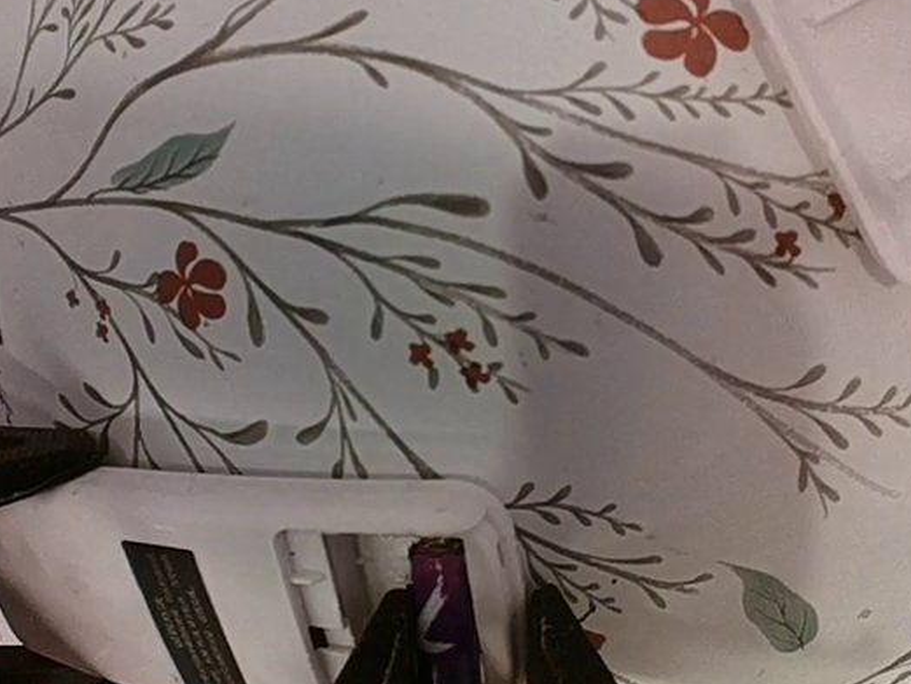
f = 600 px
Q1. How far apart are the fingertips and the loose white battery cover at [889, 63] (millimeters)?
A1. 106 millimeters.

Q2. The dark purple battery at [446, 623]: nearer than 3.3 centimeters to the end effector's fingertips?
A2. Yes.

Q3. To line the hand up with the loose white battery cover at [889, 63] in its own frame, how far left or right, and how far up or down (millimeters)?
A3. Right by 56 millimeters / up by 90 millimeters.

